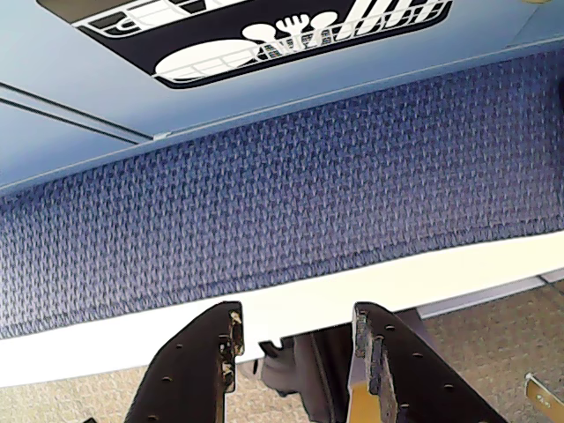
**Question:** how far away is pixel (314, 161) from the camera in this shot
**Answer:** Roughly 23.7 centimeters.

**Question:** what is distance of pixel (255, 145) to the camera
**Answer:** The camera is 23.8 centimeters from pixel (255, 145).

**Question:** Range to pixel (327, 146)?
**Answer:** Its depth is about 23.7 centimeters.

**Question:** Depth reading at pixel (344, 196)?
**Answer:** Approximately 23.8 centimeters.

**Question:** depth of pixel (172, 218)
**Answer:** Close to 24.3 centimeters.

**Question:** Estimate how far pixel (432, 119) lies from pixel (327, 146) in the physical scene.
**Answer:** The distance is about 4.4 centimeters.

